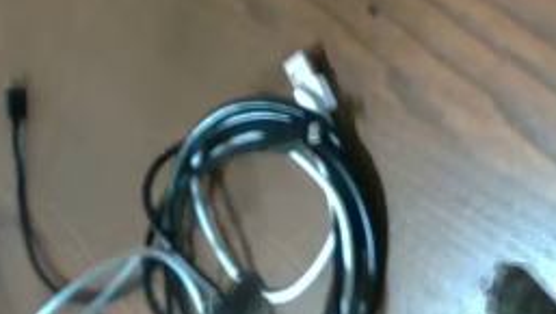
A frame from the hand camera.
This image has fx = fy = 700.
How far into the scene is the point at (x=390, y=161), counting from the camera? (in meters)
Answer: 0.253 meters
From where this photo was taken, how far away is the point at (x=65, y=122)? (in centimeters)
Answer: 41.3 centimeters
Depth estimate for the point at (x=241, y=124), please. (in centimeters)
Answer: 29.0 centimeters
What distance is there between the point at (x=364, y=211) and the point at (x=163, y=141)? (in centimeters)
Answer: 13.0 centimeters
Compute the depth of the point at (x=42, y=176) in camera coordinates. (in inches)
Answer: 17.2 inches
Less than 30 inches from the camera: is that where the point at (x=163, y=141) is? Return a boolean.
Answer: true
